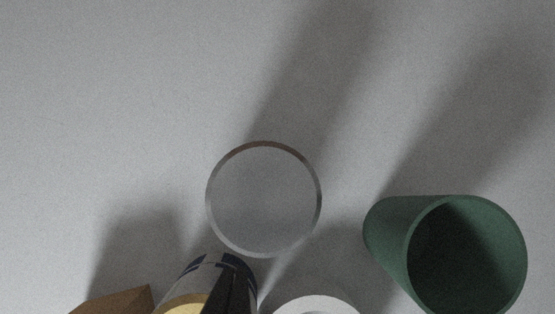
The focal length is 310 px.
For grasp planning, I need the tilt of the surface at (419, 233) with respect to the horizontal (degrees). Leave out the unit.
0
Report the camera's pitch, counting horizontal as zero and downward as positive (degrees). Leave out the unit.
85
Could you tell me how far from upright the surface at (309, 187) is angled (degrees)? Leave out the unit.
90
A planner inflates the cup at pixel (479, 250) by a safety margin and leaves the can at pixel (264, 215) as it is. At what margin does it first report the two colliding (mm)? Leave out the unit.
59
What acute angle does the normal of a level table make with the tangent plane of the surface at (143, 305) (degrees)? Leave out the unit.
0
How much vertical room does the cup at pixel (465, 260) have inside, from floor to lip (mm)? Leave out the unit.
100
